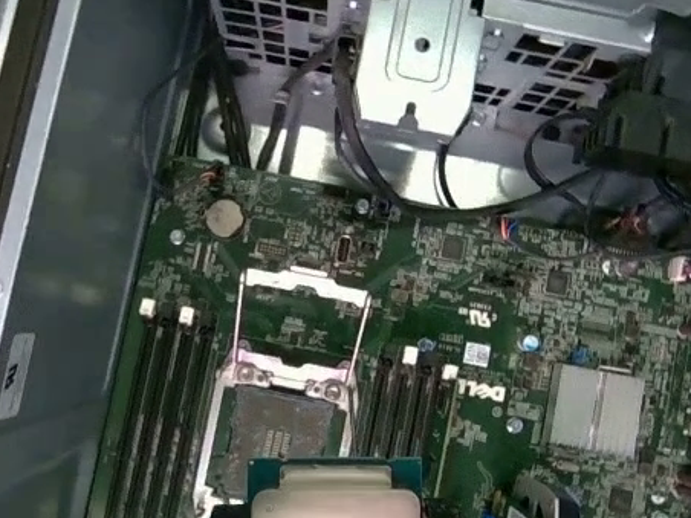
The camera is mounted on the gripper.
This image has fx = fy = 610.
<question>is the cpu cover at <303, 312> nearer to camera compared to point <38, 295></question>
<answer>no</answer>
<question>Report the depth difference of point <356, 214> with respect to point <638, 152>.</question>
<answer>65 mm</answer>
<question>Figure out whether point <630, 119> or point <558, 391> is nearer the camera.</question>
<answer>point <630, 119></answer>
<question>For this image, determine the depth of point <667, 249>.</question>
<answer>339 mm</answer>
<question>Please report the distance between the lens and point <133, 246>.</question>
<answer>308 mm</answer>
